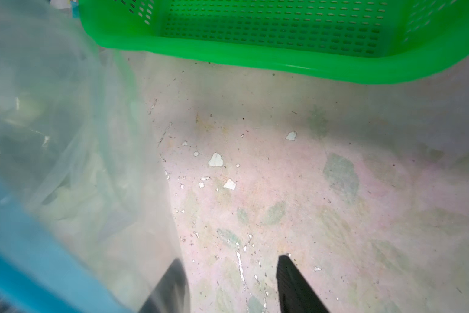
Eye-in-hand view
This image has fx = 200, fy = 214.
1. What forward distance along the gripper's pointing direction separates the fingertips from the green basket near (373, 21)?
About 183 mm.
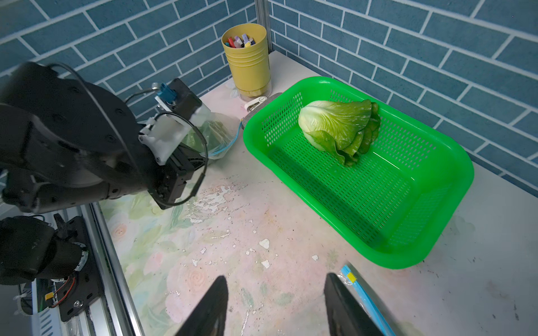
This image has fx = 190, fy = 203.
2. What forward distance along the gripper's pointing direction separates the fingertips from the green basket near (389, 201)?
About 270 mm.
